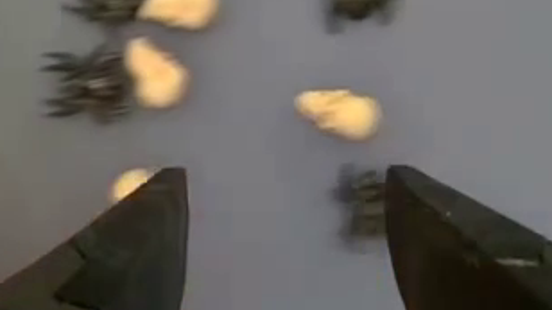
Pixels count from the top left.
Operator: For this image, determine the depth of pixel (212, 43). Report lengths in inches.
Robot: 8 in
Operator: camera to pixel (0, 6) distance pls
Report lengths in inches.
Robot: 8 in
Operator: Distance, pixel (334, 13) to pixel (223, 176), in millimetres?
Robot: 69 mm
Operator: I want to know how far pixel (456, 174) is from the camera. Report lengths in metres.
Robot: 0.21 m
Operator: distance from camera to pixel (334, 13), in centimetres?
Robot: 20 cm
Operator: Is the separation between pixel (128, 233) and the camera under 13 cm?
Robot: Yep
